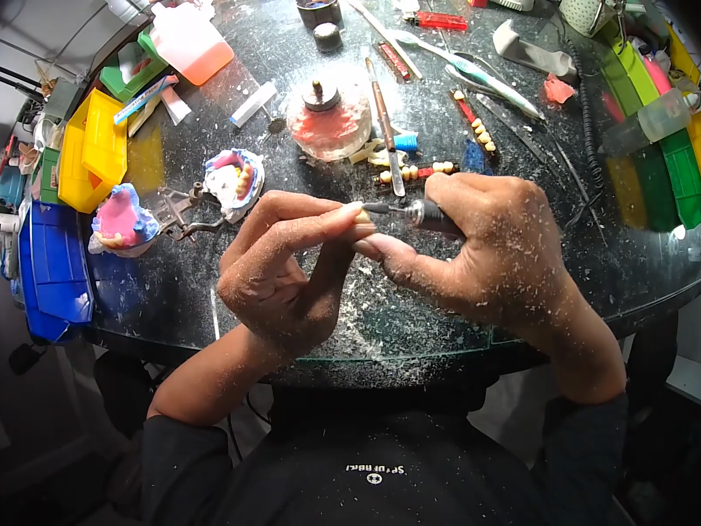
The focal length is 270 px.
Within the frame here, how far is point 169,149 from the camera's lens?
264 mm

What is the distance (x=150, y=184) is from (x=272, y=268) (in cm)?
27.9

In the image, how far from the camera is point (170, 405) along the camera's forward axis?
203 mm

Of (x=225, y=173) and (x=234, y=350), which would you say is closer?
(x=234, y=350)

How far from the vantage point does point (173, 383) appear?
210 millimetres

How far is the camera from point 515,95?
0.653 feet

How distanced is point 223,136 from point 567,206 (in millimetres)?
391

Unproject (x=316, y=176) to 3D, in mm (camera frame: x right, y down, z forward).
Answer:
(-32, -82, 245)

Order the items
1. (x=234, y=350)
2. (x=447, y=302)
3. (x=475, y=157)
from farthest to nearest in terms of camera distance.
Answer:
(x=475, y=157) → (x=234, y=350) → (x=447, y=302)

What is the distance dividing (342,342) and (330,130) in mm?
187

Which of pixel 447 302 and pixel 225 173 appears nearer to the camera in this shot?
pixel 447 302

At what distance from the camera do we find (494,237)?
0.117m

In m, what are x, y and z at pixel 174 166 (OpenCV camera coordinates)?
(-0.214, -0.117, 0.262)

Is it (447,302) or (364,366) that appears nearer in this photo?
(447,302)

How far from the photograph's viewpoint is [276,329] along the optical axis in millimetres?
145

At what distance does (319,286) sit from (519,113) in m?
0.284

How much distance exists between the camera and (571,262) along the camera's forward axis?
219mm

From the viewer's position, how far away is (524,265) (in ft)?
0.385

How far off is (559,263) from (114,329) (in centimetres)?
51.8

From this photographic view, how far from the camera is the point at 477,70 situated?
20.6 cm

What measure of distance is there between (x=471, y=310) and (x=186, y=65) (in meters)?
0.379

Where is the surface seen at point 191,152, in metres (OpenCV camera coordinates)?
(-0.188, -0.131, 0.260)

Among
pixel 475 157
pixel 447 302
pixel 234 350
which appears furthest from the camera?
pixel 475 157
